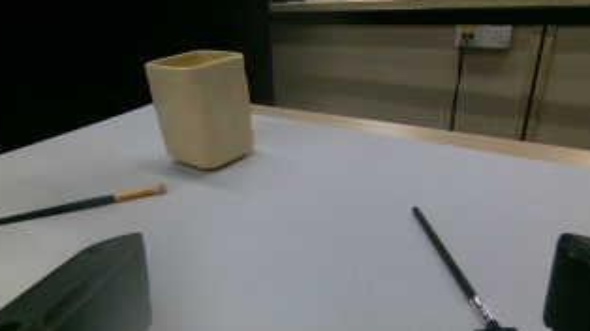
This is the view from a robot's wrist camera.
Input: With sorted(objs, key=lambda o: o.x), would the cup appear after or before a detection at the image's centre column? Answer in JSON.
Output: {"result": "before"}
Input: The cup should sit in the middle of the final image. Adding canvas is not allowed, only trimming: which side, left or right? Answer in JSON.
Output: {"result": "right"}
